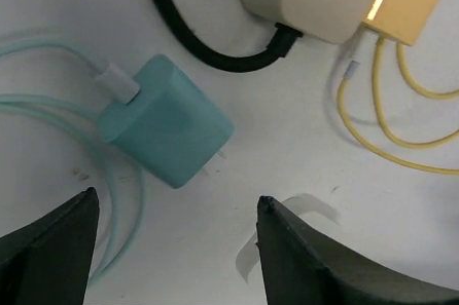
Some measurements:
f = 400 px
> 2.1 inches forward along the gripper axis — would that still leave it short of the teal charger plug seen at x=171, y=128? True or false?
False
